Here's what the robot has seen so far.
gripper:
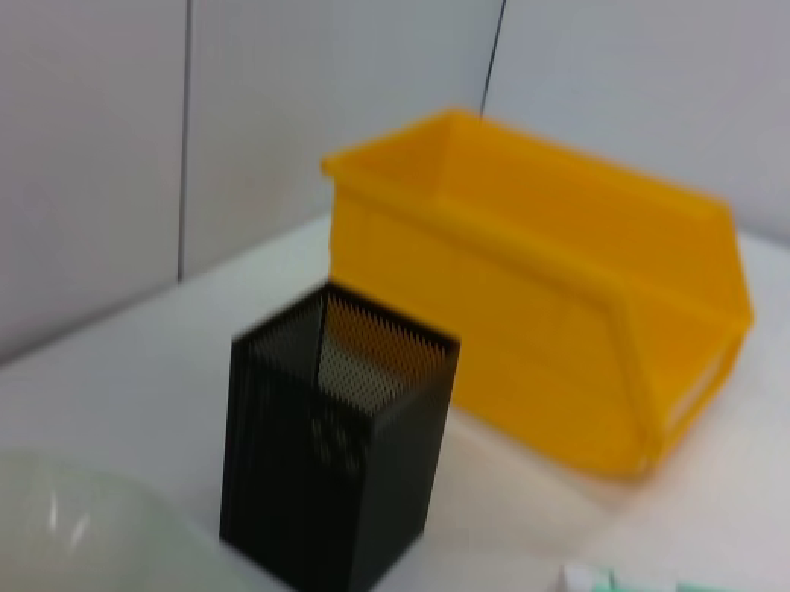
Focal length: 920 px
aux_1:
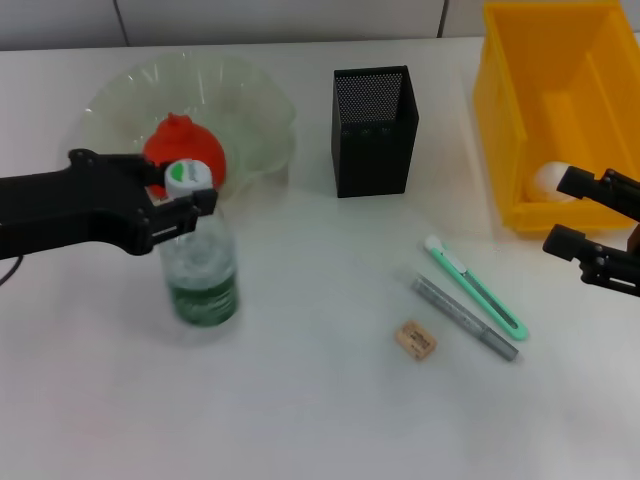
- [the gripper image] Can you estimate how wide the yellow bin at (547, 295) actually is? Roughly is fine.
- 25 cm
